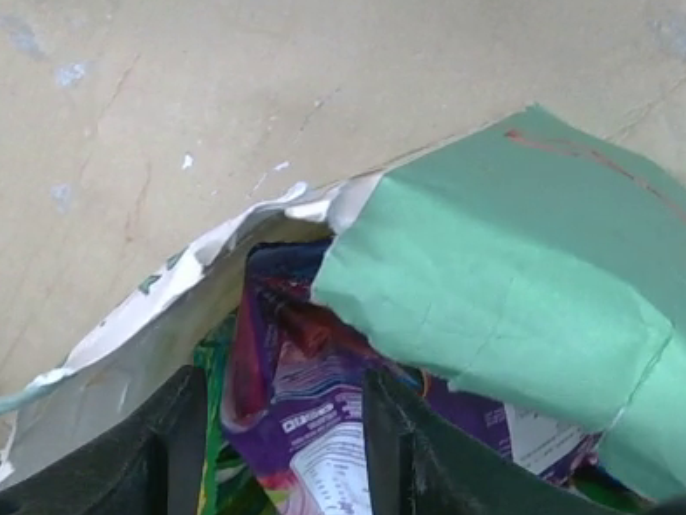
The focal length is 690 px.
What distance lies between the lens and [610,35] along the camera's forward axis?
1.071ft

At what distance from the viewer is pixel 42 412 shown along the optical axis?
0.131 meters

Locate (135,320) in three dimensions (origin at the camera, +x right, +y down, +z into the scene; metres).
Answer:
(-0.038, 0.011, 0.122)

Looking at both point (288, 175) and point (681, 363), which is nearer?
point (681, 363)

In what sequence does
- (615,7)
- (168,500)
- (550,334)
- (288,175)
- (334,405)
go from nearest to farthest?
(168,500) → (550,334) → (334,405) → (615,7) → (288,175)

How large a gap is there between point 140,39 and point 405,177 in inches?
11.77

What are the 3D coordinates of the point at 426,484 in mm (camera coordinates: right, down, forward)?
(10, 29, 85)

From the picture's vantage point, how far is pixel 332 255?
0.114 m

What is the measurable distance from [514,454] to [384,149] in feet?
0.626

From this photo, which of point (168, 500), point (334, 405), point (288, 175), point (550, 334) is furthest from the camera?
point (288, 175)

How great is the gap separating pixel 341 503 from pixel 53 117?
287 mm

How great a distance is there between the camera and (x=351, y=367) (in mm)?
198

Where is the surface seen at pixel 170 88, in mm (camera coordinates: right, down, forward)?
(-95, -92, 374)

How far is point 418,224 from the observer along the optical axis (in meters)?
0.117

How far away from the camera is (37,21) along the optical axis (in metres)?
0.388

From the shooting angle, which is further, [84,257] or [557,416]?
[84,257]

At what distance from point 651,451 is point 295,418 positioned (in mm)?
116

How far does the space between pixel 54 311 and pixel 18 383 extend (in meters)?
0.058

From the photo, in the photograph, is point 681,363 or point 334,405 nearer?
point 681,363

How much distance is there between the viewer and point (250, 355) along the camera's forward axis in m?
0.172

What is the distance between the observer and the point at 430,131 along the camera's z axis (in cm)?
34.7

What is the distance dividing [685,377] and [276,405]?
0.389 ft

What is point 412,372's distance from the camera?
0.584 ft
